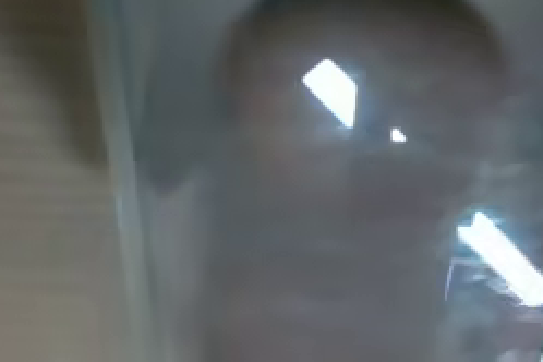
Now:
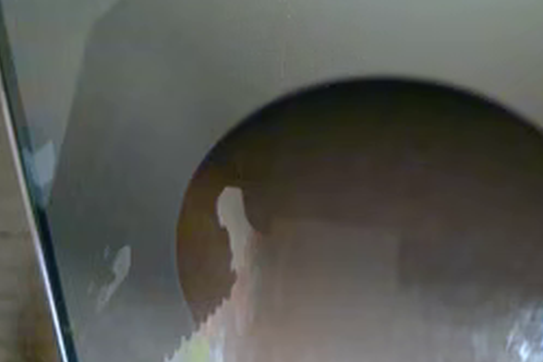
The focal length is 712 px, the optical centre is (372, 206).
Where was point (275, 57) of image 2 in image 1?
out of view
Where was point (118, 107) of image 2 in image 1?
out of view
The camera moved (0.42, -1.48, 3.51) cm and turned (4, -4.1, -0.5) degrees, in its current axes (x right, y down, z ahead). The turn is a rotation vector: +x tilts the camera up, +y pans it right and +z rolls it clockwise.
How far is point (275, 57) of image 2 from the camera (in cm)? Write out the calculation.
In image 1: out of view, so can't triangulate
Depth by eye ≈ 7.0 cm
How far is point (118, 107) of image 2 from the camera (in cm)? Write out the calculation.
In image 1: out of view, so can't triangulate
Depth by eye ≈ 7.3 cm
